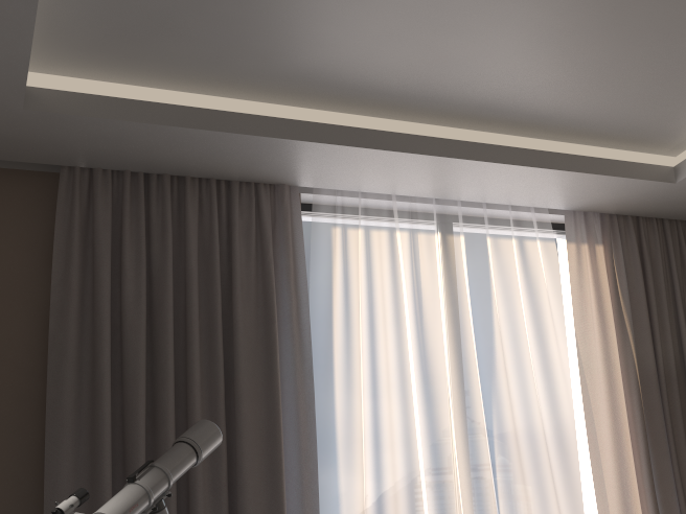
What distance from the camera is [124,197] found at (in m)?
4.07

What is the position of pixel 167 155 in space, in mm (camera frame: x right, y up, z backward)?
(-697, 415, -3944)

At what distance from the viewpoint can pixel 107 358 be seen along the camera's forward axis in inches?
151

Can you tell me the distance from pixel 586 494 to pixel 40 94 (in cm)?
305

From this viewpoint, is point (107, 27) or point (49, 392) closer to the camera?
point (107, 27)

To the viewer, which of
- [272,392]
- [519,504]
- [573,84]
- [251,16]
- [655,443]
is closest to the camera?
[251,16]

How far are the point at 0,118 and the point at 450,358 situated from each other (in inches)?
86.5

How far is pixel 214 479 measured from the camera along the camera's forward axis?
3.86m

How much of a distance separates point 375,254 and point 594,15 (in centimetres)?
168

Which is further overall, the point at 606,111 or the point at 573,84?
the point at 606,111

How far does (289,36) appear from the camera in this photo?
3335 millimetres

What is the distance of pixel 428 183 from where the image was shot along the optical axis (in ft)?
14.3

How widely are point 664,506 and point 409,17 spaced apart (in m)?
2.90

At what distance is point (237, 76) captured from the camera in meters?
3.65

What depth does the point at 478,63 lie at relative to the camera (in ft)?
11.6

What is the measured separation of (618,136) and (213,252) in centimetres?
196

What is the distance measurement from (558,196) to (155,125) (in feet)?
6.75

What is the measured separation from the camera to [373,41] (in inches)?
133

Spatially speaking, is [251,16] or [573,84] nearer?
[251,16]

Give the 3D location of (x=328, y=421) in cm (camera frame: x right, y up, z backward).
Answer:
(-6, -73, -417)

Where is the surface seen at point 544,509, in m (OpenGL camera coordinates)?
(0.98, -1.24, -4.42)

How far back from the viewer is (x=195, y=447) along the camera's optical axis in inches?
132

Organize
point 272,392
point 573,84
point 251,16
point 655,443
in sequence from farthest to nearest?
point 655,443 → point 272,392 → point 573,84 → point 251,16
